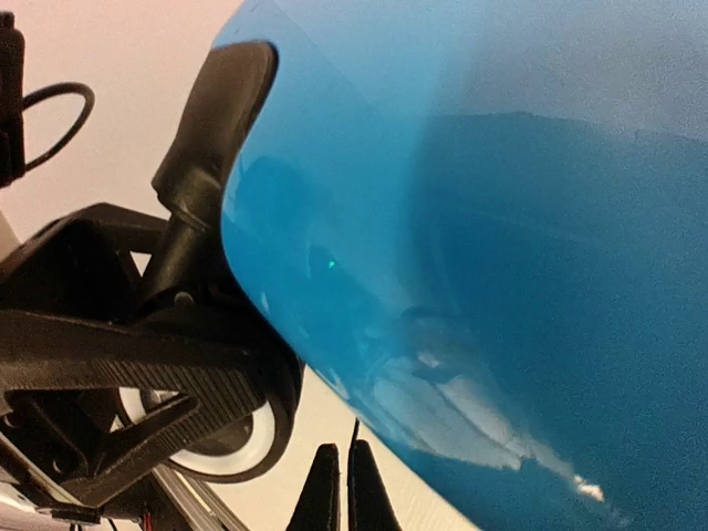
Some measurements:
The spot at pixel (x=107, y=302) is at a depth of 13.4cm.
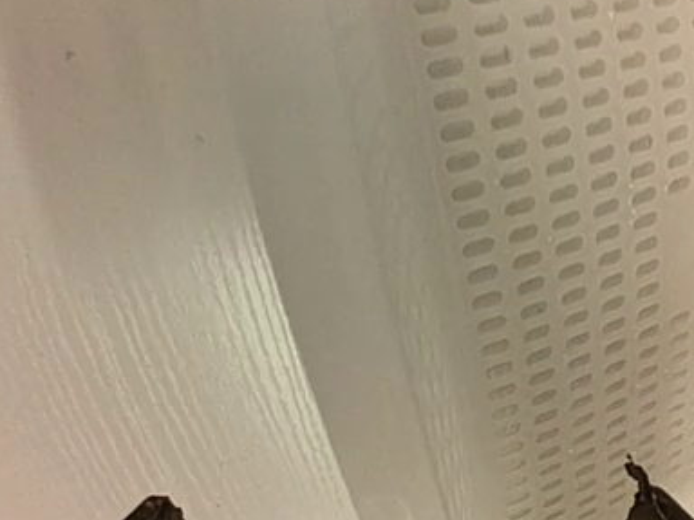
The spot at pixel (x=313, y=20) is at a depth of 16.4cm.
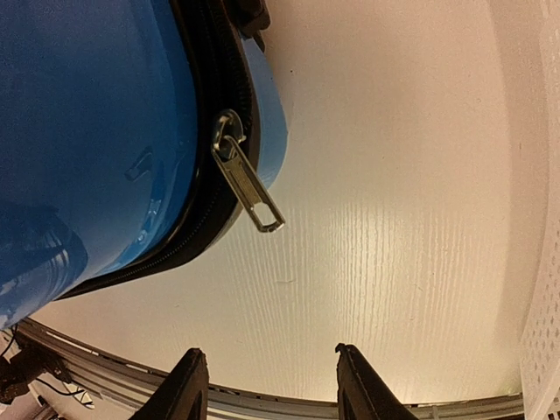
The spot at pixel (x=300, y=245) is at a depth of 23.2cm.
